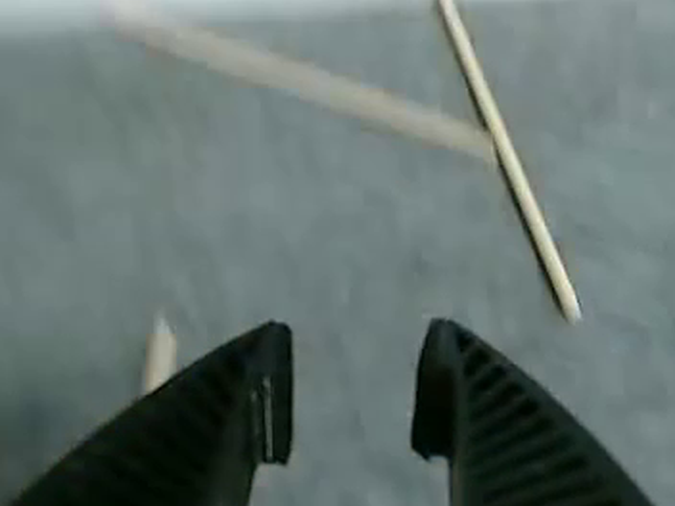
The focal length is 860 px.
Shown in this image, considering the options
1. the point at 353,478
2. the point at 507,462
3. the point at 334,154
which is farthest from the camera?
the point at 334,154

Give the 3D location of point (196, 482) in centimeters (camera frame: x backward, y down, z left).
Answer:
(-9.7, 2.5, 1.5)

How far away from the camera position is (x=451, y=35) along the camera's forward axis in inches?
15.87

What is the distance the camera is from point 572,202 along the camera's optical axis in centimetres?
34.2

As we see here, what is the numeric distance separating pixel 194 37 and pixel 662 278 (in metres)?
0.23

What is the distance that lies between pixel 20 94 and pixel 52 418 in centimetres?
16.0

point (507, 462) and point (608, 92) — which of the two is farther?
point (608, 92)

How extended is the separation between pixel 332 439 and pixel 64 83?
208 mm

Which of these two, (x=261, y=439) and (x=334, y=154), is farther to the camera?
(x=334, y=154)

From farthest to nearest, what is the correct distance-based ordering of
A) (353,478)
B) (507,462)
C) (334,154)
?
(334,154)
(353,478)
(507,462)

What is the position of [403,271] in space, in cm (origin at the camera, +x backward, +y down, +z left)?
(-32.4, 0.7, -2.5)

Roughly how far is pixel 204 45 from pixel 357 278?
14.9 cm

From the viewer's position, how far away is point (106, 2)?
40.8cm

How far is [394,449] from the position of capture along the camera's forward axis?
0.928 ft

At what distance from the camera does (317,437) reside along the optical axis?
286 millimetres

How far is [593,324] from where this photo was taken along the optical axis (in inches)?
12.18

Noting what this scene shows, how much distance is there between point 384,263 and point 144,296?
8.9 centimetres

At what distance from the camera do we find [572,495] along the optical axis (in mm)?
94

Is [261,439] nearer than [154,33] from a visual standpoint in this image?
Yes

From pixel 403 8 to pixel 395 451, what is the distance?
0.743 feet

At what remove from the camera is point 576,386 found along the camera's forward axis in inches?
11.64

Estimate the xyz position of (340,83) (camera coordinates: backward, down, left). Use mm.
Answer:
(-385, -77, -1)

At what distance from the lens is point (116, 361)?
0.30 m
